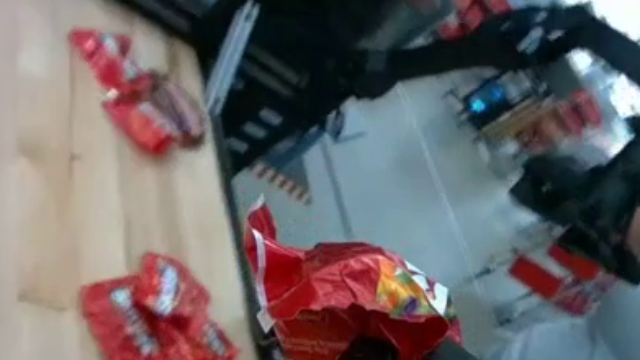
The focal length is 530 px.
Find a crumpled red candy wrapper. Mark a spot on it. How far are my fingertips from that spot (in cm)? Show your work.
Where the fingertips would meet: at (402, 349), depth ≈ 11.0 cm
Crumpled red candy wrapper: at (347, 300), depth ≈ 9.9 cm
Forward = object depth - fingertip depth = 9.9 - 11.0 = -1.1 cm
Right of the fingertips ≈ -1.1 cm
Down from the fingertips ≈ -1.1 cm
Total distance = √(forward² + right² + down²) = √((-1.1)² + (-1.1)² + (-1.1)²) = 1.9 cm
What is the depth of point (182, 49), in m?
0.71
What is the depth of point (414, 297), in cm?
10.2
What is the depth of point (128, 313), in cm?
43.6
